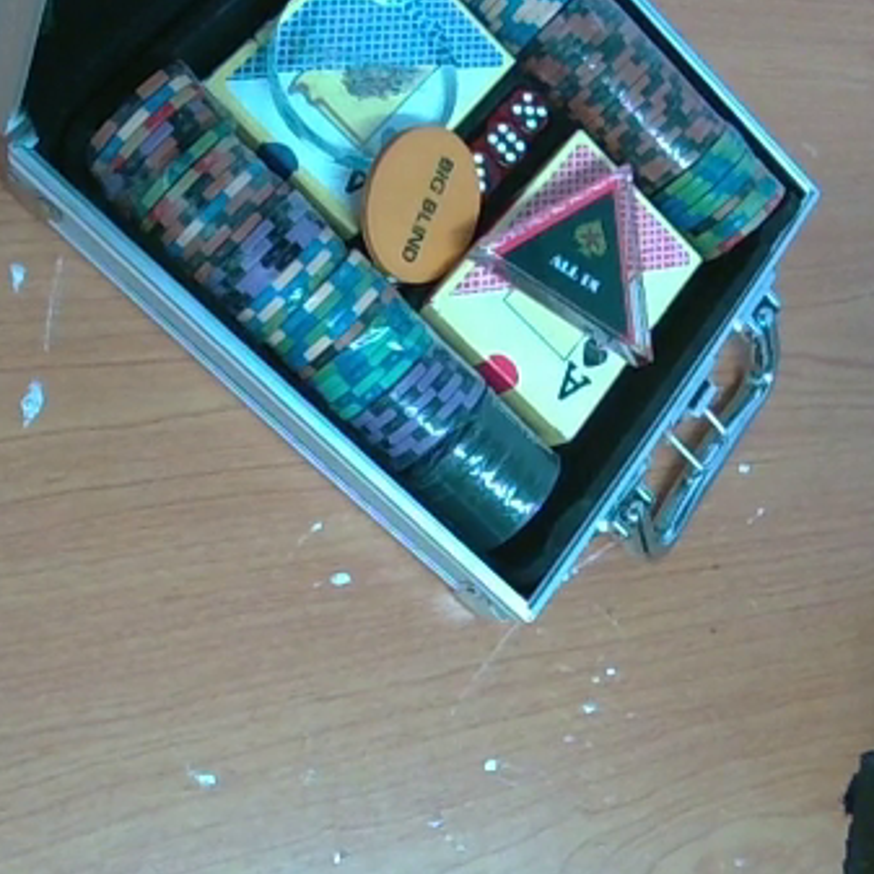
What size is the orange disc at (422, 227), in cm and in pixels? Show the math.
True span ≈ 4.8 cm
Endpoints: (422, 128), (422, 283)
Apparent span = 283 - 128 = 155 px
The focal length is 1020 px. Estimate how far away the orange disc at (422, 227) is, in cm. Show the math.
Depth = focal length · true span / apparent span = 1020 · 4.8 / 155 = 31.6 cm
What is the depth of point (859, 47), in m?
0.45
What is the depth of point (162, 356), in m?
0.32
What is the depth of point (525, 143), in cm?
34.9
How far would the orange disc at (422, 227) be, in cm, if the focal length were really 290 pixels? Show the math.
Depth = focal length · true span / apparent span = 290 · 4.8 / 155 = 9.0 cm
